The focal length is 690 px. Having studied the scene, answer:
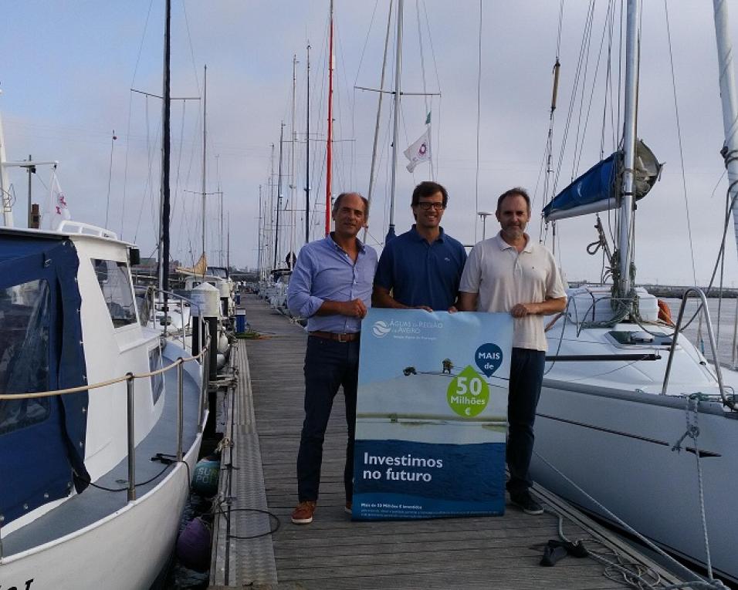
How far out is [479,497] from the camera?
4.31 metres

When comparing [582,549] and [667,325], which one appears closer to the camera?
[582,549]

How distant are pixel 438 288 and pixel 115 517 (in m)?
2.22

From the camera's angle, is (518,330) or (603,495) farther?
(603,495)

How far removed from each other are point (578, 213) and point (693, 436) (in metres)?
4.51

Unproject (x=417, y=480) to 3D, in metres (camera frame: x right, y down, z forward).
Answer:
(0.29, 1.13, 4.20)

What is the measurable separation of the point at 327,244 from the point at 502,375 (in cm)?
131

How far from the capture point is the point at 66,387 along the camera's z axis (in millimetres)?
3666

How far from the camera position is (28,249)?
371cm

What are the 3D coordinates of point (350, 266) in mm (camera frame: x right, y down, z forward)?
(-111, -167, 4047)

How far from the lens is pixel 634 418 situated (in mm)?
5012

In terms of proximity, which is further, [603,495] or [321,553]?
[603,495]

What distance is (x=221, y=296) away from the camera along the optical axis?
21.0 m

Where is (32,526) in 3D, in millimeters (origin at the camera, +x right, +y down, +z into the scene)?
(-1587, 1091, 3260)

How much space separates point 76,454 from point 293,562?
50.6 inches

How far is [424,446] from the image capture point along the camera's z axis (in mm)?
4180

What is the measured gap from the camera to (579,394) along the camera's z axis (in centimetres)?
577

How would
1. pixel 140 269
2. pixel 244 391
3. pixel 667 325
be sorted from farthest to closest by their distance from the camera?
pixel 140 269
pixel 244 391
pixel 667 325

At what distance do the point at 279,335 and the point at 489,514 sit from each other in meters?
16.2

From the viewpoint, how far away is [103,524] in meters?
3.29

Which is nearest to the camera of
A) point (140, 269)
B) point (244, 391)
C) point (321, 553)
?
point (321, 553)

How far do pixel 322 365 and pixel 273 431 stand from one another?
3738 millimetres

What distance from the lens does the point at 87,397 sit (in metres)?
3.78
